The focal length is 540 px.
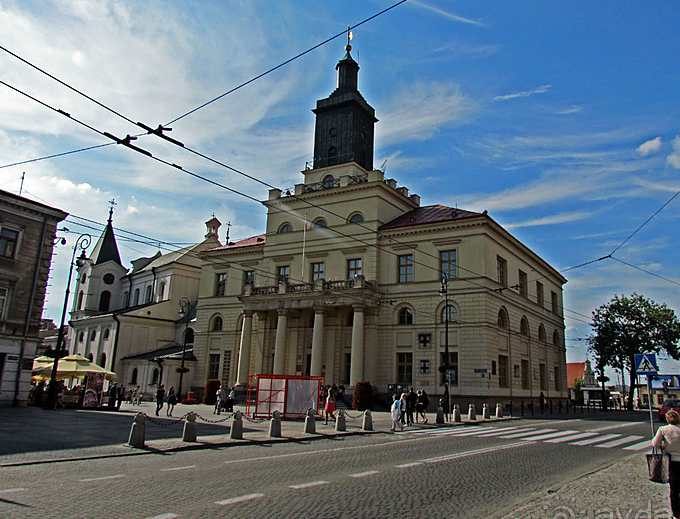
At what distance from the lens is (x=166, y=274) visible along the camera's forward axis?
197 ft

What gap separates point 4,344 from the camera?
28628 millimetres

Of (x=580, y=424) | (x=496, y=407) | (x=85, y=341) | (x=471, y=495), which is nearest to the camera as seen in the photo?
(x=471, y=495)

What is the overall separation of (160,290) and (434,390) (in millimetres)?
35710

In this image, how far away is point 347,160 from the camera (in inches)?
1842

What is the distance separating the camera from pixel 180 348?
5393 cm

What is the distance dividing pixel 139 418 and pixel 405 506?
9042 mm

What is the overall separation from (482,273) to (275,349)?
672 inches

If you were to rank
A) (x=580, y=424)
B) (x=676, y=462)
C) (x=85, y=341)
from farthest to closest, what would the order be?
(x=85, y=341) → (x=580, y=424) → (x=676, y=462)

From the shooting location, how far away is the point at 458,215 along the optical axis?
40448 millimetres

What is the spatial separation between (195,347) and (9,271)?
22652 mm

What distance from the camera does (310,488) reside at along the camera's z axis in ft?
30.7

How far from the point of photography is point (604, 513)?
25.1 feet

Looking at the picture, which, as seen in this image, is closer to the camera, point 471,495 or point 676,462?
point 676,462

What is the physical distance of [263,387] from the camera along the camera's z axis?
26701 millimetres

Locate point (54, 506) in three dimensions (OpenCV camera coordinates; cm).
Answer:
(-403, 349, 772)

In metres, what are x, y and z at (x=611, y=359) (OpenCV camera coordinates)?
(32.54, 11.98, 64.77)

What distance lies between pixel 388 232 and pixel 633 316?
128 ft

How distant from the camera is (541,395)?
42134 millimetres

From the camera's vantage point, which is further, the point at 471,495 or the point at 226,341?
the point at 226,341

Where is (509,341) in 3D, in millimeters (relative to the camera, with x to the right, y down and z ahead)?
(12801, 6187, 40890)

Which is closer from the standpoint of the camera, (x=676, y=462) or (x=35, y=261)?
(x=676, y=462)

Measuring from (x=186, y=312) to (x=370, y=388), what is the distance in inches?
1067
